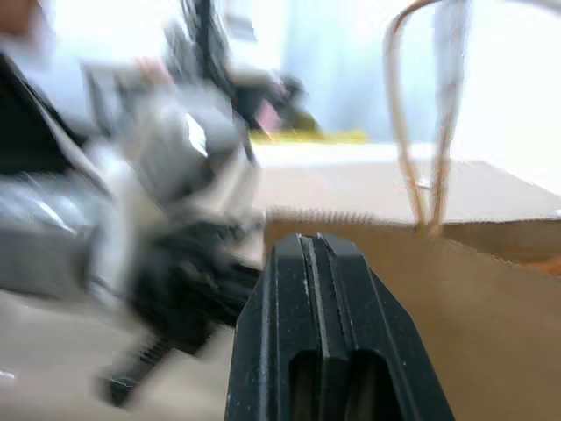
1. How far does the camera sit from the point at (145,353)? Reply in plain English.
The point at (145,353) lies at roughly 16.4 cm from the camera.
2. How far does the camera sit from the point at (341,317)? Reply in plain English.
The point at (341,317) lies at roughly 6.2 cm from the camera.
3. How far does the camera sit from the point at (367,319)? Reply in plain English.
The point at (367,319) lies at roughly 6.3 cm from the camera.
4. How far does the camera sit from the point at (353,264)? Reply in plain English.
The point at (353,264) lies at roughly 7.3 cm from the camera.
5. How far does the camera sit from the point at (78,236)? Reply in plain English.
The point at (78,236) lies at roughly 16.8 cm from the camera.
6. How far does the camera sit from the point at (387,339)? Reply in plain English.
The point at (387,339) lies at roughly 6.1 cm from the camera.
